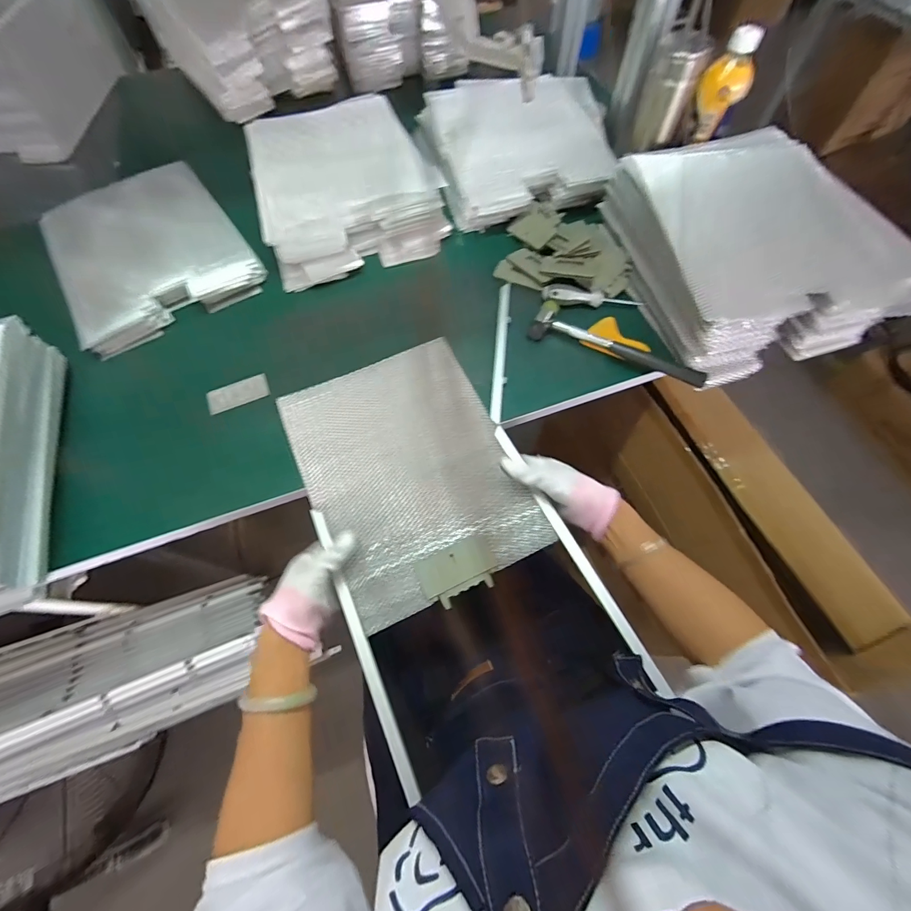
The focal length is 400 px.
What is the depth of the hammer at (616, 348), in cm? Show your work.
Edges: (531, 324), (706, 375)
True size across the line of sight ~ 26.0 cm
Size in the image = sqrt((706 - 531)**2 + (375 - 324)**2) = 182 px
Depth = focal length * true size / size in the image = 400 * 26.0 / 182 = 57.1 cm
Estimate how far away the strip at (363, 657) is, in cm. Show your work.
Edges: (315, 510), (415, 804)
True size across the line of sight ~ 32.2 cm
Size in the image = sqrt((415 - 315)**2 + (804 - 510)**2) = 311 px
Depth = focal length * true size / size in the image = 400 * 32.2 / 311 = 41.4 cm
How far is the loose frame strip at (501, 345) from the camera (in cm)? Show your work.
Edges: (506, 283), (495, 424)
True size across the line of sight ~ 20.2 cm
Size in the image = sqrt((506 - 495)**2 + (424 - 283)**2) = 141 px
Depth = focal length * true size / size in the image = 400 * 20.2 / 141 = 57.3 cm
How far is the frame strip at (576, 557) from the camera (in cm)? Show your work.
Edges: (496, 428), (667, 696)
True size across the line of sight ~ 35.2 cm
Size in the image = sqrt((667 - 496)**2 + (696 - 428)**2) = 318 px
Depth = focal length * true size / size in the image = 400 * 35.2 / 318 = 44.3 cm
